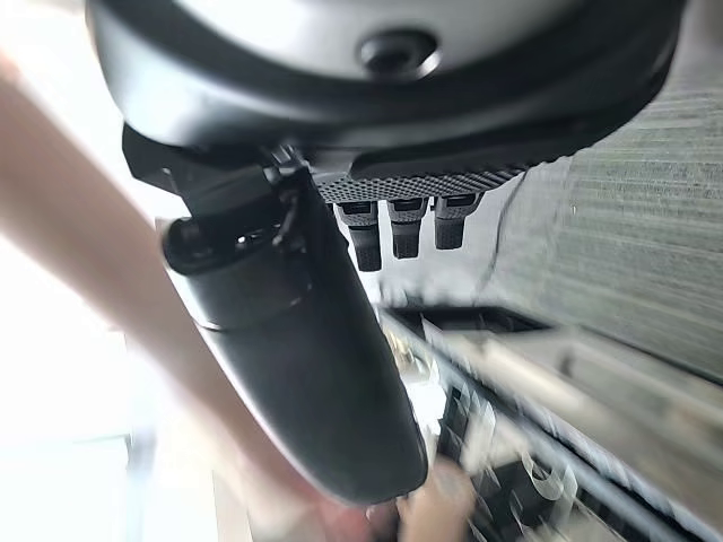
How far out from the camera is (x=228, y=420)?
27.2 centimetres

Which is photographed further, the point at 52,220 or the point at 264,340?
the point at 52,220

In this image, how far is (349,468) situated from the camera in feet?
0.269

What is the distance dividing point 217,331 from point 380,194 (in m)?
0.052

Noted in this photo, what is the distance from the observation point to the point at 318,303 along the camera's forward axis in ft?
0.211

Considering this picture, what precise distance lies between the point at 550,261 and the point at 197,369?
83.1 centimetres

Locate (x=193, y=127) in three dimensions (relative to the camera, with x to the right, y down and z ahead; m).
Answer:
(-0.026, -0.025, 0.053)

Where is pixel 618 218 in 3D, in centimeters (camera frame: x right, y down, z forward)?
(53.3, -13.8, 70.2)

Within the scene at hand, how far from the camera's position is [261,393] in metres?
0.071

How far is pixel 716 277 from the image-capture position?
1.875 feet

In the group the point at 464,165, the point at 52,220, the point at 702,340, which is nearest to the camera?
the point at 464,165

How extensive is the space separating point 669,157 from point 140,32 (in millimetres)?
867

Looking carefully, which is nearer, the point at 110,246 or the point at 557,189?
the point at 110,246

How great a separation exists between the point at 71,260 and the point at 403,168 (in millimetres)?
247

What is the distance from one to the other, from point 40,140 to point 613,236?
88.2 centimetres

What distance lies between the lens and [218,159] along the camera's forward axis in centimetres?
5.7

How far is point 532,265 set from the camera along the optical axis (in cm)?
86.9

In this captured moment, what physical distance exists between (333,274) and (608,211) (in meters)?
0.852

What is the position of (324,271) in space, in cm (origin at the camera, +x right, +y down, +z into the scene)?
(-0.7, -0.3, 6.4)

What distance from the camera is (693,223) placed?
0.599 meters

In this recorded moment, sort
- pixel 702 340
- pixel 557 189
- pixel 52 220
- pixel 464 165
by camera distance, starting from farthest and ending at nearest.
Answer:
pixel 557 189 → pixel 702 340 → pixel 52 220 → pixel 464 165

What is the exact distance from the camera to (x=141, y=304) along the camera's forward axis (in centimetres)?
22.4

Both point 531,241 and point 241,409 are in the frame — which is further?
point 531,241
